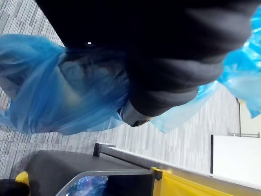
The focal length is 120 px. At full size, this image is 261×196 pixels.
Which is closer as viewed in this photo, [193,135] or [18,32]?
[18,32]

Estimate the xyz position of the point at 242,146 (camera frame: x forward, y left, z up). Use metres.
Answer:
(1.945, -1.733, -0.713)

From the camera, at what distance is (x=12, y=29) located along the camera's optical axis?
1.515ft

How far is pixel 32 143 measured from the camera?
495 mm

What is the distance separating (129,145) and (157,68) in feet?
2.789

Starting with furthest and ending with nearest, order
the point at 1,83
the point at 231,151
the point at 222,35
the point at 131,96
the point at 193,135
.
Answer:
the point at 231,151 → the point at 193,135 → the point at 1,83 → the point at 131,96 → the point at 222,35

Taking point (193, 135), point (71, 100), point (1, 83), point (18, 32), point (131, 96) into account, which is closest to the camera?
point (131, 96)

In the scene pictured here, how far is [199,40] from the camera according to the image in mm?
46

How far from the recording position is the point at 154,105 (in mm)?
80

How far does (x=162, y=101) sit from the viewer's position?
0.246 feet

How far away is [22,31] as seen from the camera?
486mm

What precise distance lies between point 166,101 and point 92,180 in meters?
0.534

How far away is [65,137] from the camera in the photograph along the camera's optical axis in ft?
1.891

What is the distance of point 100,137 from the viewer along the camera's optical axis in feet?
2.329

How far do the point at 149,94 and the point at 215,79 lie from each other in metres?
0.036

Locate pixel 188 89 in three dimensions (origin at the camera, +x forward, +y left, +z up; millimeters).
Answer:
(67, -30, 7)

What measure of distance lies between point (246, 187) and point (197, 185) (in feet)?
0.354

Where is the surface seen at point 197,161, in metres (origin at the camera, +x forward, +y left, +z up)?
(1.568, -0.817, -0.752)

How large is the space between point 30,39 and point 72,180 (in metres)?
0.259

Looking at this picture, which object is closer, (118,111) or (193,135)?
(118,111)

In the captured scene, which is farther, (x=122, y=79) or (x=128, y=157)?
(x=128, y=157)

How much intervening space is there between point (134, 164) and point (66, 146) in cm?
33.2

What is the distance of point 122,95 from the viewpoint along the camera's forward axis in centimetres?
11.0
